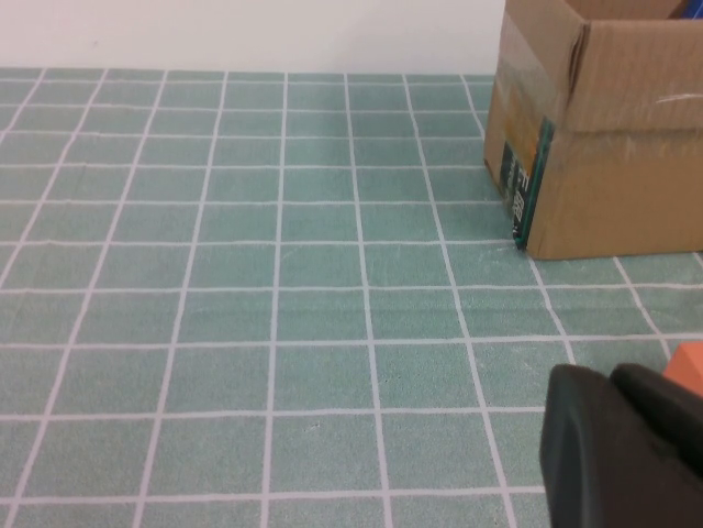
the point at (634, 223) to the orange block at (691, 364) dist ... 4.7 inches
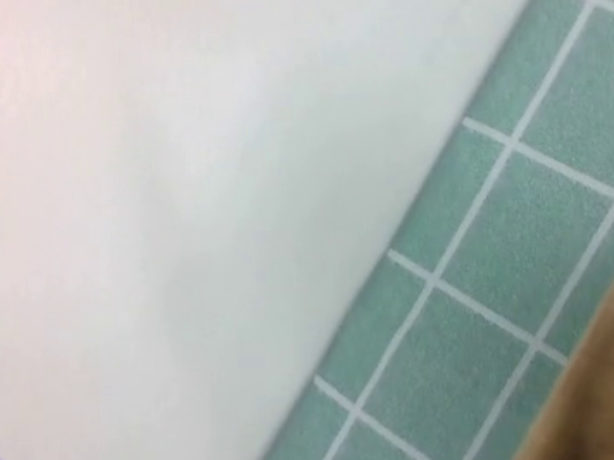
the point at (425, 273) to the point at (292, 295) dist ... 1.8 inches
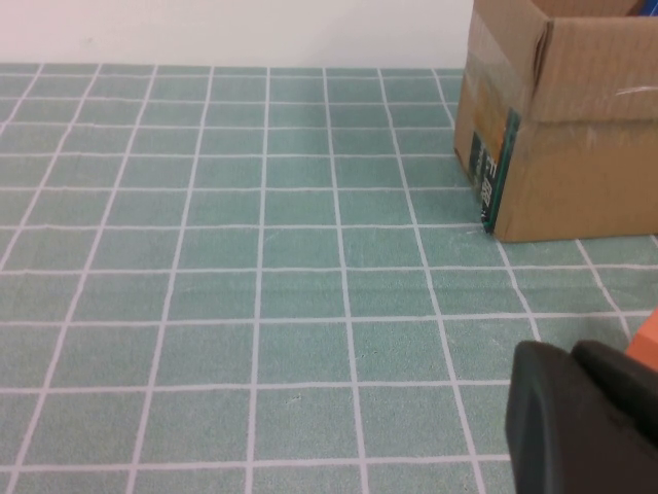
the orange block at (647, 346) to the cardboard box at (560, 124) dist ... 4.8 inches
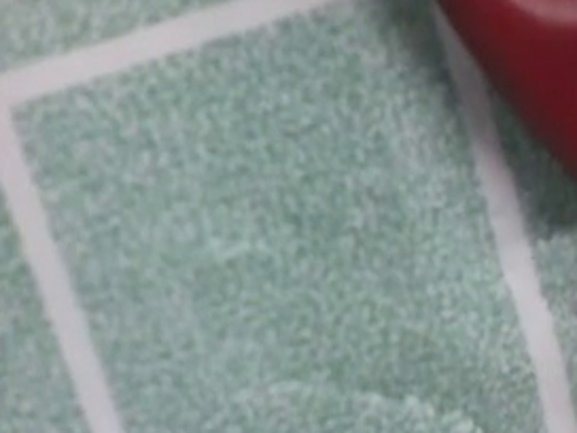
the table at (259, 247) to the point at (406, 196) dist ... 0.6 inches
